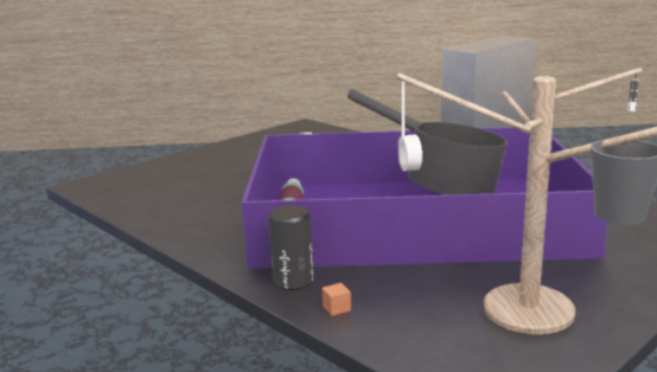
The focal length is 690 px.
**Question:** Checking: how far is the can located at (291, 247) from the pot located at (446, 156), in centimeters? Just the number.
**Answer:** 33.3

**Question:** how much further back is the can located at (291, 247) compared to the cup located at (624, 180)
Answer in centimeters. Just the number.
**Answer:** 26.8

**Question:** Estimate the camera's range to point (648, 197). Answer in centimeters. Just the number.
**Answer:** 81.5

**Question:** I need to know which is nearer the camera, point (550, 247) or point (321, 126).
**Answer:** point (550, 247)

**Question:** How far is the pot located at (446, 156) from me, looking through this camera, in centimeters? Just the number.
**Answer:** 121.2

